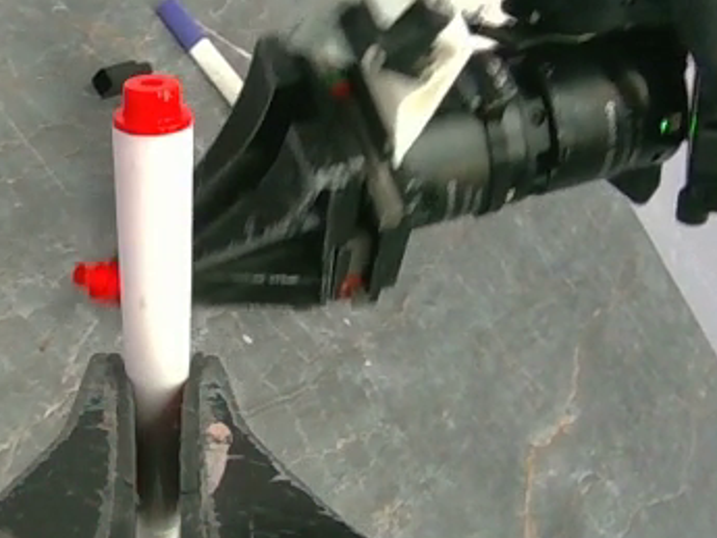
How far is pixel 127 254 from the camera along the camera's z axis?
11.3cm

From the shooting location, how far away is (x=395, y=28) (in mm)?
238

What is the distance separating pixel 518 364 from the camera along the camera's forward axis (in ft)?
1.91

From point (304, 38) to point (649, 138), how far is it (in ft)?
0.47

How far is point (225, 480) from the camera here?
9.1 centimetres

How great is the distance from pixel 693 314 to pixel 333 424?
43.9cm

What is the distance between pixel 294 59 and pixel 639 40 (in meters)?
0.11

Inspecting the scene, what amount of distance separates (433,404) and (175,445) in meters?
0.41

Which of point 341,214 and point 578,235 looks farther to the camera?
point 578,235

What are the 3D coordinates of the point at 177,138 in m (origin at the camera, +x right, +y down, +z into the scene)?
(-0.022, -0.016, 0.108)

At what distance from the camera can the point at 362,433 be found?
460mm

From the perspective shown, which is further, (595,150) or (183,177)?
(595,150)

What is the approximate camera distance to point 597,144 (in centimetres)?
31.8

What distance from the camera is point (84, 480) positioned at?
0.09 metres

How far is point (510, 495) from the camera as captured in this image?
20.48 inches

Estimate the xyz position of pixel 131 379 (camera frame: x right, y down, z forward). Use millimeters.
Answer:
(-32, 16, 123)

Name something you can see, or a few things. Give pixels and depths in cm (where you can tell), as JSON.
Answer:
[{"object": "black cap", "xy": [121, 77]}, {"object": "blue-purple tipped pen", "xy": [196, 44], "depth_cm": 49.2}, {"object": "thin white-barrelled pen", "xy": [156, 262], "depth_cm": 11.4}]

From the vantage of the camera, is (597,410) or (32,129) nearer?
(32,129)
